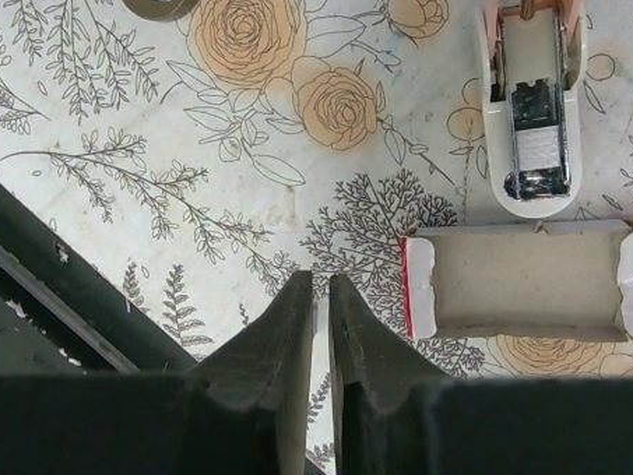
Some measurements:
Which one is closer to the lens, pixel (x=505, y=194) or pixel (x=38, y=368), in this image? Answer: pixel (x=505, y=194)
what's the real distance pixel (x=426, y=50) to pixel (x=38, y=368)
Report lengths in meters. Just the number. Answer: 0.21
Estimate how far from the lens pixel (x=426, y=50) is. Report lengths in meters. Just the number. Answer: 0.17
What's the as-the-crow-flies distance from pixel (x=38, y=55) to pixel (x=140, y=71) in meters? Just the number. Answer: 0.04
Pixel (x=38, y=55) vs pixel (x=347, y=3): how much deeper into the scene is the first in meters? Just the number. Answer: 0.03
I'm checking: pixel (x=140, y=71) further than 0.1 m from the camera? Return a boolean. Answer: True
